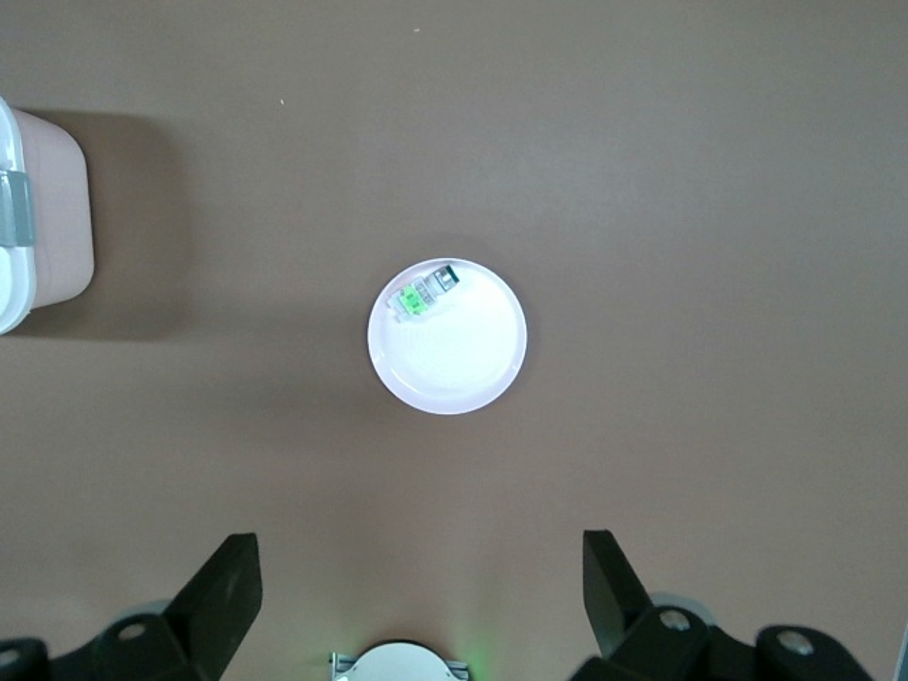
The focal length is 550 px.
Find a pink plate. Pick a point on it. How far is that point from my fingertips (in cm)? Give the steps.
Where the fingertips would meet: pixel (420, 542), depth ≈ 16.4 cm
Pink plate: pixel (470, 361), depth ≈ 65.7 cm
Forward = object depth - fingertip depth = 65.7 - 16.4 = 49.3 cm
Right of the fingertips ≈ 2.7 cm
Down from the fingertips ≈ -3.8 cm
Straight-line distance = sqrt(forward^2 + right^2 + down^2) = sqrt(49.3^2 + 2.7^2 + (-3.8)^2) = 49.5 cm
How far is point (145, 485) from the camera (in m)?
0.693
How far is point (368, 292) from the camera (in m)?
0.647
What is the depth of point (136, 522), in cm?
70.3
